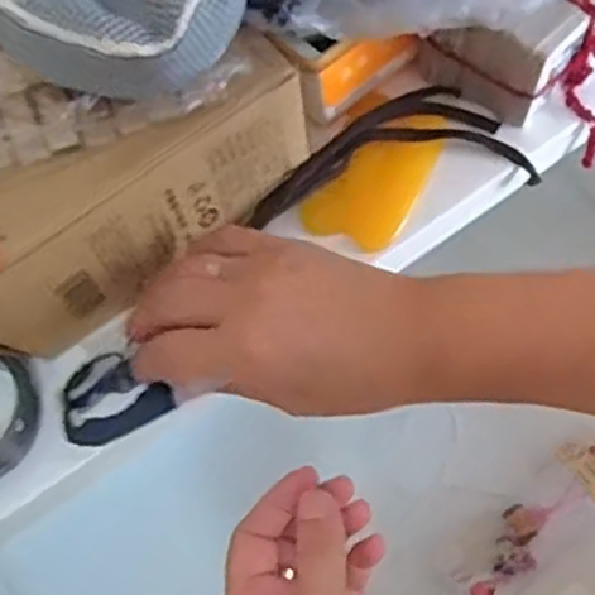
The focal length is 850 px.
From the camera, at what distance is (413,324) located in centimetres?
34.9

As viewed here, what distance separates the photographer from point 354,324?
350 mm

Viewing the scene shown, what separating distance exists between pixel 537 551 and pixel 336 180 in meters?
0.26

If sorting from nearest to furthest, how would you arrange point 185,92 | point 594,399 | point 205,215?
1. point 594,399
2. point 185,92
3. point 205,215

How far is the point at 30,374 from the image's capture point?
1.372ft

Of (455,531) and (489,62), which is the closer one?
(489,62)

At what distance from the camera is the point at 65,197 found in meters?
0.37

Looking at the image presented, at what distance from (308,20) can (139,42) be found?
10.0 centimetres

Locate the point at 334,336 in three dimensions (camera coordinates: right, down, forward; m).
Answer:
(0.015, 0.017, 0.349)

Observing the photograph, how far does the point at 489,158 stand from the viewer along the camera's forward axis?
45.8 centimetres

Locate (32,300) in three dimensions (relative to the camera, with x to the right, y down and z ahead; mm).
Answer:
(-113, 3, 384)

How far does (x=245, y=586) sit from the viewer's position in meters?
0.36

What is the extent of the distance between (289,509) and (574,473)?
24.0 centimetres

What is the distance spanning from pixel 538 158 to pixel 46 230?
26.7cm

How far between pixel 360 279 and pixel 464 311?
48 millimetres

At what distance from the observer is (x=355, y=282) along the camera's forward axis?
362mm

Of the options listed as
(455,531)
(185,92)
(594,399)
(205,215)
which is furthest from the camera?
(455,531)

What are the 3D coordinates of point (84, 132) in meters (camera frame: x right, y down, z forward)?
(-0.089, -0.068, 0.386)

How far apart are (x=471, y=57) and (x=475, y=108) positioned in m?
0.03

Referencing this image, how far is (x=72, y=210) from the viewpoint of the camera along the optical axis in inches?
14.60

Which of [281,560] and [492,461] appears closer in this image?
[281,560]

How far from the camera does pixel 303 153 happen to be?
435 mm
